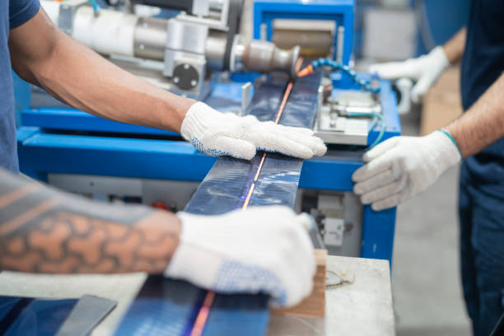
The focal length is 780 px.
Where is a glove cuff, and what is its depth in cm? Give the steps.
Position in the image: (193, 255)
Opposite edges: (185, 213), (198, 285)
Size in pixels = √((198 − 185)² + (285 − 213)²) = 73 px
Actual size ≈ 9.4 cm
Depth = focal length × actual size ÷ size in pixels = 780 × 9.4 ÷ 73 = 100.4 cm
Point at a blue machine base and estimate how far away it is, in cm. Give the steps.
Position in the image: (182, 154)
Opposite edges: (17, 134), (393, 210)
Size in pixels = √((393 − 17)² + (210 − 134)²) = 384 px
Actual size ≈ 73.6 cm
Depth = focal length × actual size ÷ size in pixels = 780 × 73.6 ÷ 384 = 149.5 cm
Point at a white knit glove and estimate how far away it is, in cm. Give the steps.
Position in the image: (247, 254)
Opposite edges: (178, 247), (313, 259)
Size in pixels = √((313 − 178)² + (259 − 247)²) = 136 px
Actual size ≈ 17.6 cm
Depth = focal length × actual size ÷ size in pixels = 780 × 17.6 ÷ 136 = 100.9 cm
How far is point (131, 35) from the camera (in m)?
1.54
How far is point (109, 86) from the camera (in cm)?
133.9
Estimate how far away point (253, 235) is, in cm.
101.9
